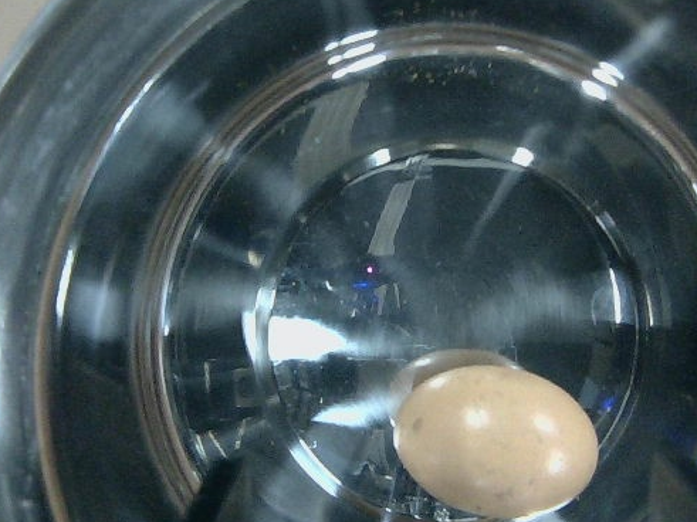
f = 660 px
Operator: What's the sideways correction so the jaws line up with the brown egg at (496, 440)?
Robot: 16 mm to the right.
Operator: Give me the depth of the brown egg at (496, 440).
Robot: 183 mm.
